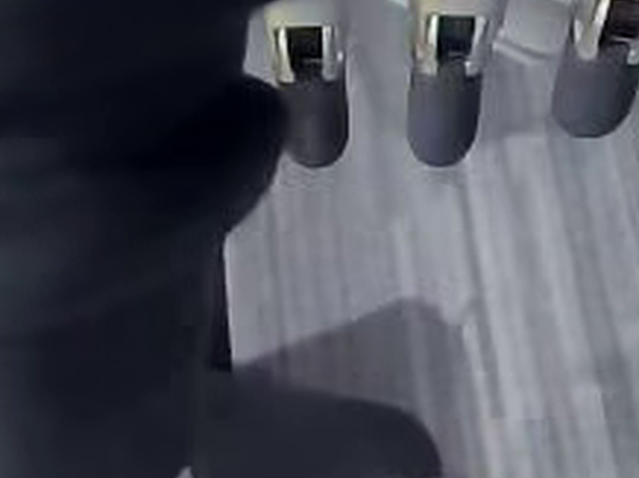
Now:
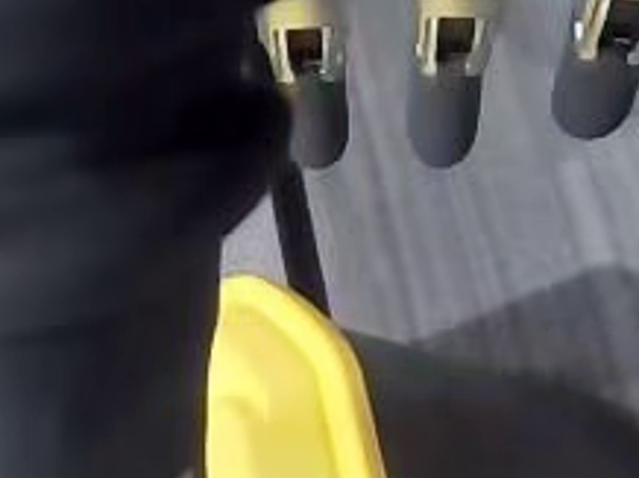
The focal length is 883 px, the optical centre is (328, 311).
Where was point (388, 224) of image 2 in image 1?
[274, 249]
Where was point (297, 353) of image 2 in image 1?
hidden
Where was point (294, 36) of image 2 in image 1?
on the gripper
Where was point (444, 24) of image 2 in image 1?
on the gripper
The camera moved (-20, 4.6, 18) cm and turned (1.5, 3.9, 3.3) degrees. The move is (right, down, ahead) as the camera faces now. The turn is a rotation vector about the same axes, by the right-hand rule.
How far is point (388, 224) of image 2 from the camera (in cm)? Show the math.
In image 1: (274, 249)
Lens distortion: small
Without the rotation = (274, 249) rotated by (-1.5, -3.9, -3.3) degrees = (211, 277)
Shift in x = 211 − 388 = -177 px
Pixels from centre = 211 − 328 = -117 px
Depth = (focal length × move right − pixels from centre × move ahead) ÷ shift = (883 × (-20) − (-117) × 18) ÷ (-177) = (-17660 − (-2106)) ÷ (-177) = -15554 ÷ (-177) = 87.9 cm
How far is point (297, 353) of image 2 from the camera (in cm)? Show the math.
In image 1: hidden, so can't triangulate
Estimated depth ≈ 36.9 cm
